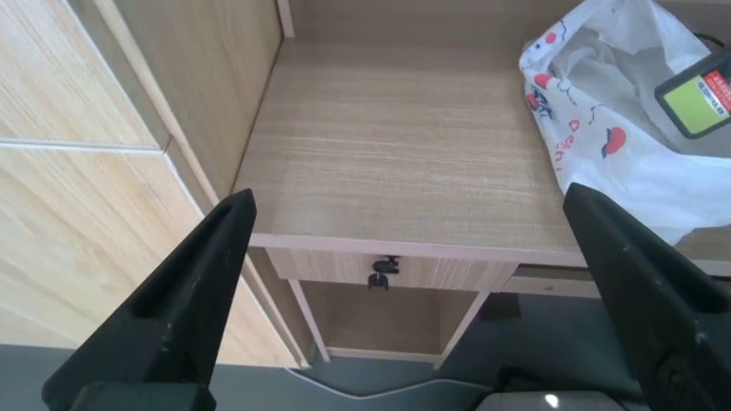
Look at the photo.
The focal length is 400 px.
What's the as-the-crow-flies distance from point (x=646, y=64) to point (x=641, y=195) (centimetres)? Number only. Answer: 26.4
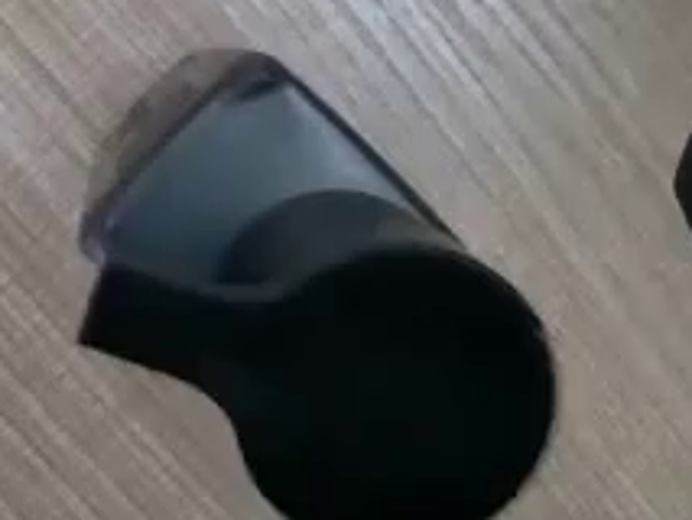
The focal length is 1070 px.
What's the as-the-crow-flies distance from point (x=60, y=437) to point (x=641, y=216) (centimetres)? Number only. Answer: 14.5
